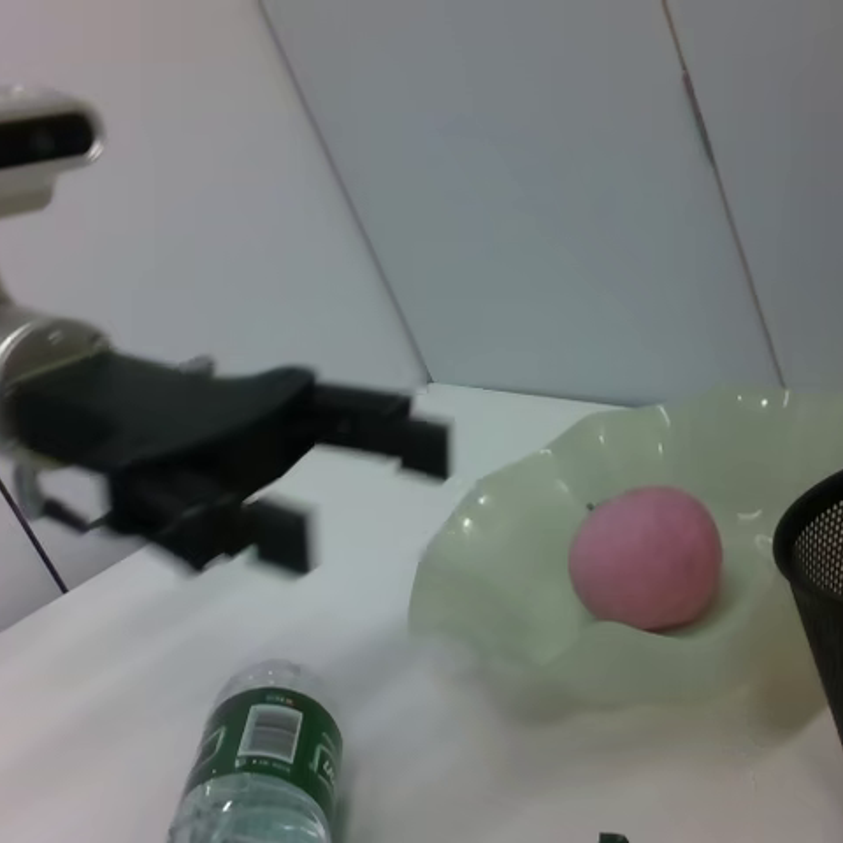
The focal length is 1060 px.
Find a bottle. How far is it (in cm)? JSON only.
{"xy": [260, 785], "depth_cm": 38.6}
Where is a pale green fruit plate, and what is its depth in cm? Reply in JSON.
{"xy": [490, 592], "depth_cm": 50.5}
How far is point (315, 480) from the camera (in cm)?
84.0
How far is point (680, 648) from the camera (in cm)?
37.6
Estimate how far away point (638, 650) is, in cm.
38.1
